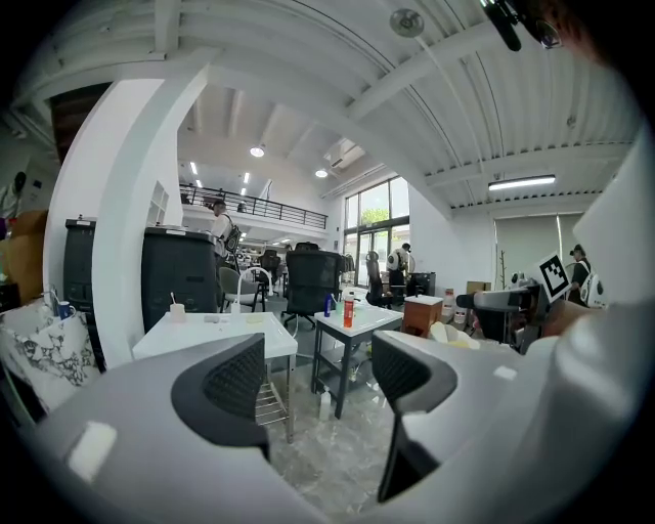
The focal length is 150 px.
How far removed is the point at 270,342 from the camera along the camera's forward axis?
2.128ft

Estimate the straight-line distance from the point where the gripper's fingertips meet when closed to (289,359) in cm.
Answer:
70.6

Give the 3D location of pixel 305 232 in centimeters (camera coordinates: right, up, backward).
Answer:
(-98.6, 133.3, -782.8)

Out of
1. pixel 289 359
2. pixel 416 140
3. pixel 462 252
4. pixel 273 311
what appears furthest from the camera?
pixel 462 252

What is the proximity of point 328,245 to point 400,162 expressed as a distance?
6402 millimetres

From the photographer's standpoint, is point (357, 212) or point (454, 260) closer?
point (454, 260)

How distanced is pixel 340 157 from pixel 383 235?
3439 millimetres

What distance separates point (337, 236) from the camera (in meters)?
7.73

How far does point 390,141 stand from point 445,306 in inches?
146.38

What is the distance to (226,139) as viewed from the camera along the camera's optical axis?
477.0 centimetres

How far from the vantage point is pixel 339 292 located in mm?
1389

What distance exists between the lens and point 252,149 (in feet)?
15.59

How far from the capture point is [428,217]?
4121 millimetres

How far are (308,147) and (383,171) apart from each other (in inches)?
127.98

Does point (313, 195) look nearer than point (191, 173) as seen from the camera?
No

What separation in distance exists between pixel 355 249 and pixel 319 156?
4522mm

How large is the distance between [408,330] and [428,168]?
2.70 metres

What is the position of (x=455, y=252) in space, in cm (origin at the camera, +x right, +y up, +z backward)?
(355.3, 17.2, -343.7)

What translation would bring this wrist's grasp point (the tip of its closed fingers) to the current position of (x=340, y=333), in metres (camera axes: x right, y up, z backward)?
(0.098, -0.453, -0.872)

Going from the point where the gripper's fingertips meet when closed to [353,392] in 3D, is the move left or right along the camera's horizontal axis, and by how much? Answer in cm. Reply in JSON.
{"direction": "right", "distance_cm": 25.6}

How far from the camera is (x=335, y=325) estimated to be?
1.01 meters

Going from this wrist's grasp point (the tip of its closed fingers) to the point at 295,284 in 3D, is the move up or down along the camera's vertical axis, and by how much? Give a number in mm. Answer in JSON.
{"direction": "down", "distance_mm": 186}

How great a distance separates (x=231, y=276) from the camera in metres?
1.38

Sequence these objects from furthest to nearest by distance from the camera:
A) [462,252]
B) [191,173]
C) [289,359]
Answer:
[191,173], [462,252], [289,359]

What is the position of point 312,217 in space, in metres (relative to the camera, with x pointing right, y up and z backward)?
(-0.642, 2.210, -8.079)

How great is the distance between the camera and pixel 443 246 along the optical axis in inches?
146.32

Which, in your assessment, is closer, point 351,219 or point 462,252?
point 462,252
